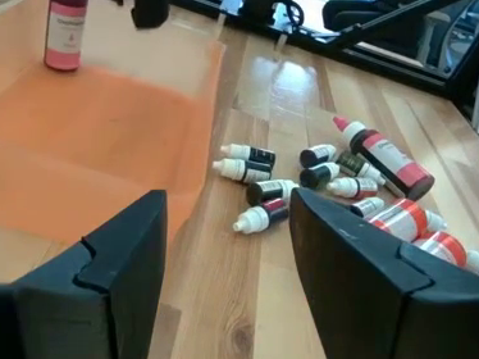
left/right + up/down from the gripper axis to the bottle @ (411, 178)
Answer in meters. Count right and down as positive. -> (0.189, 0.109)
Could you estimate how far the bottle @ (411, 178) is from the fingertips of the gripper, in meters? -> 0.331
